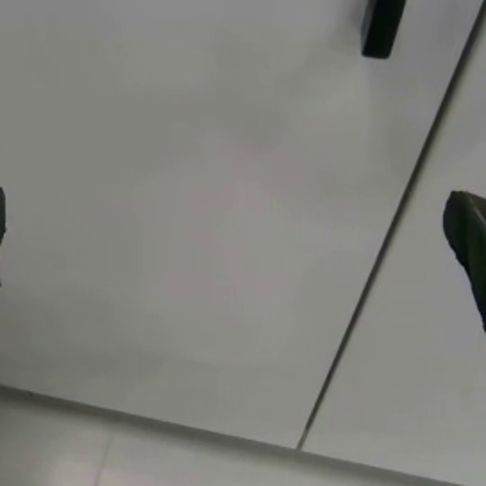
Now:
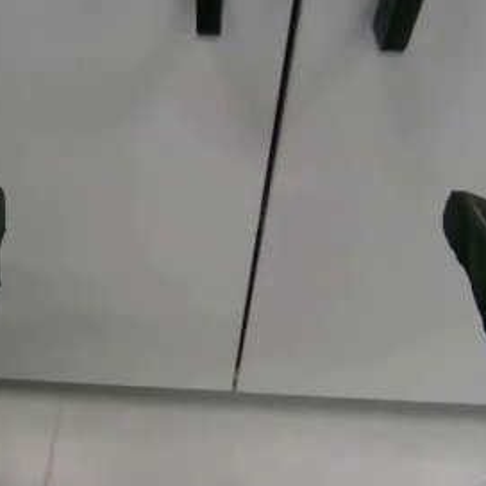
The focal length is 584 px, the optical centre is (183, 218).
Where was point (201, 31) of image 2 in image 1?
[366, 52]
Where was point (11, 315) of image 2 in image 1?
[79, 333]
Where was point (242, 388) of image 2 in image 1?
[307, 448]
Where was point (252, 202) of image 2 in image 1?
[370, 248]
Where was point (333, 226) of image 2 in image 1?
[455, 285]
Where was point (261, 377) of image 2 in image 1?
[332, 440]
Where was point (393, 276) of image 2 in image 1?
out of view
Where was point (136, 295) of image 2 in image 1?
[217, 331]
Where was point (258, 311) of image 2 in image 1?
[346, 368]
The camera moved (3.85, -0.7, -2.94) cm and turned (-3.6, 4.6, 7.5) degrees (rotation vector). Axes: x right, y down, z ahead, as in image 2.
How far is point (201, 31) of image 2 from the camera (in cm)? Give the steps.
Match in image 1: (366, 52)
Lens distortion: small
Without the rotation = (366, 52) rotated by (3.6, -4.6, -7.5) degrees = (294, -4)
Disparity in x = 294 − 201 = 93 px
Pixels from centre = 294 − 183 = 111 px
Depth = (focal length × move right − pixels from centre × move ahead) / disparity = (584 × 3.85 − 111 × (-2.94)) / 93 = (2248.4 − (-326.34)) / 93 = 2574.74 / 93 = 27.7 cm
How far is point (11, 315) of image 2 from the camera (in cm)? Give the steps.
Match in image 1: (79, 333)
Lens distortion: small
Without the rotation = (79, 333) rotated by (3.6, -4.6, -7.5) degrees = (45, 313)
Disparity in x = 45 − 11 = 34 px
Pixels from centre = 45 − 183 = -138 px
Depth = (focal length × move right − pixels from centre × move ahead) / disparity = (584 × 3.85 − (-138) × (-2.94)) / 34 = (2248.4 − 405.72) / 34 = 1842.68 / 34 = 54.2 cm
